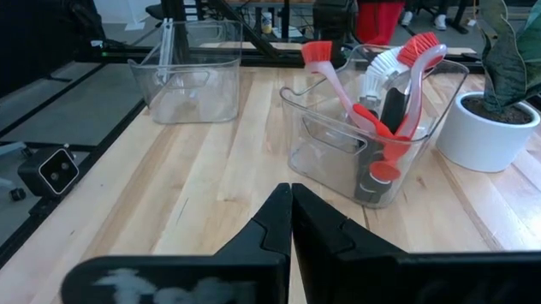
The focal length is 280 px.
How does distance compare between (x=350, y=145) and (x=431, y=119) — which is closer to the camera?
(x=350, y=145)

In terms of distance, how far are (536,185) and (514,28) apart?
199mm

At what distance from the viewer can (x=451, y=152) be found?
38.8 cm

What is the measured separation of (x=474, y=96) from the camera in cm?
38.9

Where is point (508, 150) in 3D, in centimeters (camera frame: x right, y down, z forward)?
(30.3, -0.2, 35.0)

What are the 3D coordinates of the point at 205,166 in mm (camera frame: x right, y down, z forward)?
(-90, 20, 383)

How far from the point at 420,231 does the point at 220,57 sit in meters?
0.530

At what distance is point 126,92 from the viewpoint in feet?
7.700

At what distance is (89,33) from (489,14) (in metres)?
0.776

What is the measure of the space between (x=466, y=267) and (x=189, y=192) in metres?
0.338

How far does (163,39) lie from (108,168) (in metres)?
0.331

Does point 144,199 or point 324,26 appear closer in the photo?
point 144,199

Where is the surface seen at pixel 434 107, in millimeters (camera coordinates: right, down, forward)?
(304, -83, 512)

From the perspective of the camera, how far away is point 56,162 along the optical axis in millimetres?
323

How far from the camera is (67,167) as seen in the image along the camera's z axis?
0.339 m

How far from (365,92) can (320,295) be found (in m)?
0.389

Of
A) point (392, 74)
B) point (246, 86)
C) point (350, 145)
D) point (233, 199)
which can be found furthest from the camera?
point (246, 86)

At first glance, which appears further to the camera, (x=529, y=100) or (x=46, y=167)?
(x=529, y=100)

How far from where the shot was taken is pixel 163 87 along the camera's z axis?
0.422 meters

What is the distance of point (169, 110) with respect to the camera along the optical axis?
17.61 inches

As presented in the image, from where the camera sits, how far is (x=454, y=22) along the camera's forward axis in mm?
3742

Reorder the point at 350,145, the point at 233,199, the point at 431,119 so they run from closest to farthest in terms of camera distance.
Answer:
the point at 350,145 → the point at 233,199 → the point at 431,119

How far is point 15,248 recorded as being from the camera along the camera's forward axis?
0.934ft
